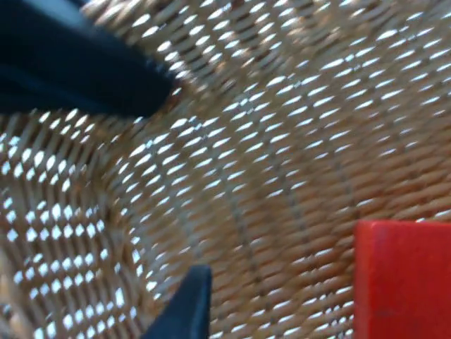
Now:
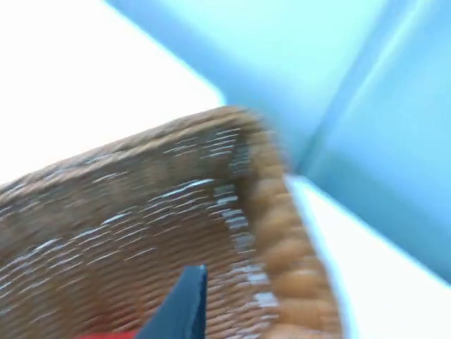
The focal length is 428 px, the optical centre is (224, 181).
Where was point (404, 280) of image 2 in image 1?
out of view
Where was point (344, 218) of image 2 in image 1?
out of view
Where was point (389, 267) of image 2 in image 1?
out of view
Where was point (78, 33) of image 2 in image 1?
out of view
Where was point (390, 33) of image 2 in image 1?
out of view
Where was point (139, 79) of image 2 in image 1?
out of view
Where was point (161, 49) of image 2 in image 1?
out of view
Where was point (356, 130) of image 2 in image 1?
out of view
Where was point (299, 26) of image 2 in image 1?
out of view
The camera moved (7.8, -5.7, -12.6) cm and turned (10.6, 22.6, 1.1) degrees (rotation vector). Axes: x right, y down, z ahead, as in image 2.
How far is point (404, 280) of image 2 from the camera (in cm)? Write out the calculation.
Match in image 1: out of view, so can't triangulate
Depth by eye ≈ 49.5 cm
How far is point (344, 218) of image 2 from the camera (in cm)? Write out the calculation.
Match in image 1: out of view, so can't triangulate
Depth by eye ≈ 52.2 cm
